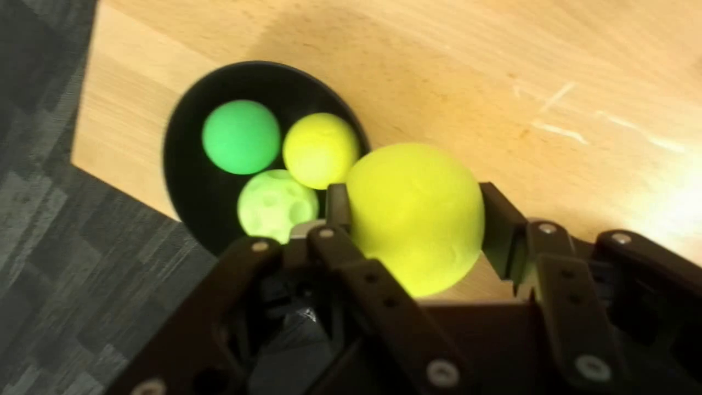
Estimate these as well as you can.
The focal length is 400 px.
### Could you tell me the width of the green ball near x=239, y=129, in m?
Looks like 0.058 metres.

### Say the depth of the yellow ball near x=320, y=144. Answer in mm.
Approximately 289 millimetres.

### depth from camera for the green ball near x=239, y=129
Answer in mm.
The green ball near x=239, y=129 sits about 297 millimetres away.

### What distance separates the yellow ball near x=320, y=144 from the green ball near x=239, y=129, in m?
Best guess: 0.062 metres.

